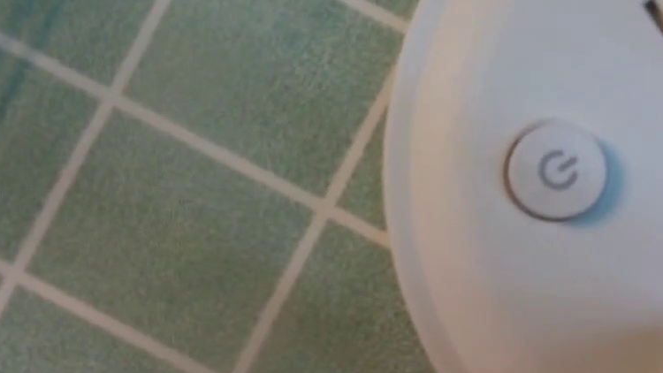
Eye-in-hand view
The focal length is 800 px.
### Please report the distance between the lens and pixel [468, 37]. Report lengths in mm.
126 mm

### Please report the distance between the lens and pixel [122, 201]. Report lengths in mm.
162 mm

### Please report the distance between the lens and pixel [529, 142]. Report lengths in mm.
121 mm

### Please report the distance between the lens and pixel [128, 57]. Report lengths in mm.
163 mm

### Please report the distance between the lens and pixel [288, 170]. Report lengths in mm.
158 mm

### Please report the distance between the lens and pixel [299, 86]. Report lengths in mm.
159 mm

